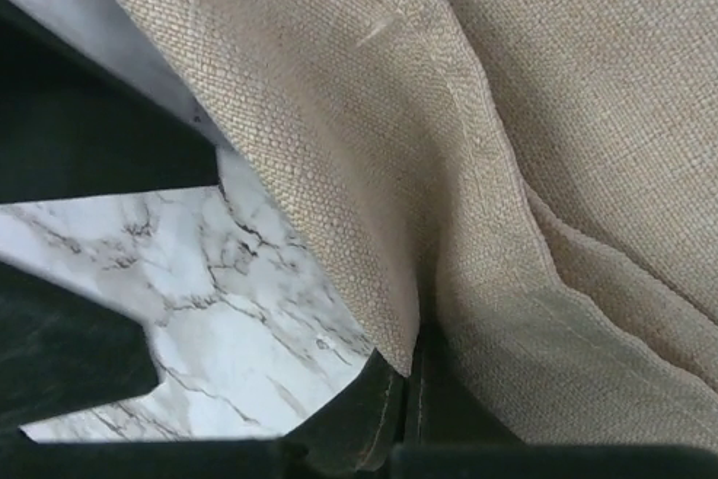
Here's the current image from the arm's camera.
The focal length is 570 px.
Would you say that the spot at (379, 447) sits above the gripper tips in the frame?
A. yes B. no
B

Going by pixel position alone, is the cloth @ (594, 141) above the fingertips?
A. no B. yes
B

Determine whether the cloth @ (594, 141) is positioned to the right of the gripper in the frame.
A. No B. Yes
B

